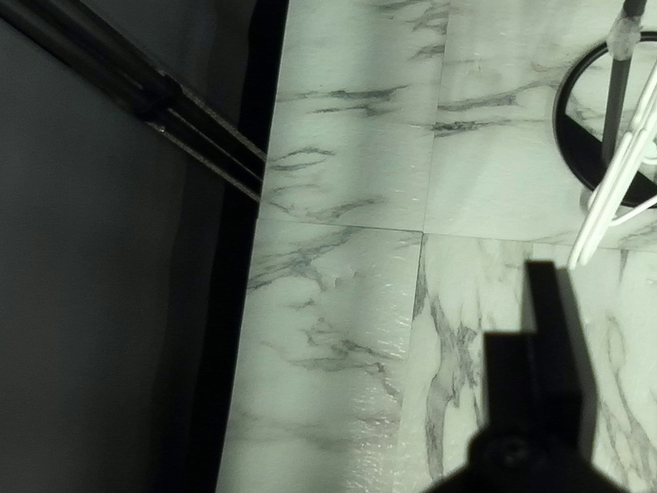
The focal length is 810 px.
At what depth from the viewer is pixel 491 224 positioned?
0.722m

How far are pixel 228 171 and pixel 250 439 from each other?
333mm

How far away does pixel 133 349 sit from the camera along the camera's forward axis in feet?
2.620

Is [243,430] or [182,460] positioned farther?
[182,460]

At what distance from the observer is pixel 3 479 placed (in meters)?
0.638

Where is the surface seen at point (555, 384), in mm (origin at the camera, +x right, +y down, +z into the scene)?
(31, 19, 110)

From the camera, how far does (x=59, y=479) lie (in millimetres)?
699

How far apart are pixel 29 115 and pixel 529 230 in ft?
1.334

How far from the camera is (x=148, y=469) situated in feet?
2.688

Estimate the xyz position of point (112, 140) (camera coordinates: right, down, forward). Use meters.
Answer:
(-0.186, -0.091, 0.776)

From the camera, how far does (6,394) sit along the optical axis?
64.6cm

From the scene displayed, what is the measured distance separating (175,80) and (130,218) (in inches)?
5.67

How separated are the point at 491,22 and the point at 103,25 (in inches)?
13.10

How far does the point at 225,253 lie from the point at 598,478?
0.842 meters

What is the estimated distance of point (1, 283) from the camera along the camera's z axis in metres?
0.645

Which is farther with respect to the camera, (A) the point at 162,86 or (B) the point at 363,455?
(A) the point at 162,86

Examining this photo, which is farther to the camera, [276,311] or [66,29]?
[276,311]

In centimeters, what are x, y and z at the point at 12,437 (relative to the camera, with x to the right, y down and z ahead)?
(-23.2, 14.3, 64.9)

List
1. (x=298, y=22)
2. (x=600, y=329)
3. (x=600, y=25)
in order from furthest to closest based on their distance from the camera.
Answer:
(x=298, y=22), (x=600, y=25), (x=600, y=329)

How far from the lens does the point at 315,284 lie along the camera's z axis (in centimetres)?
75.5

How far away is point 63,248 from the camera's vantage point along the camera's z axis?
27.98 inches

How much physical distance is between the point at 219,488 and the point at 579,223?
391 mm

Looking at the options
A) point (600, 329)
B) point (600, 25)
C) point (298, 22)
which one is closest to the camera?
point (600, 329)
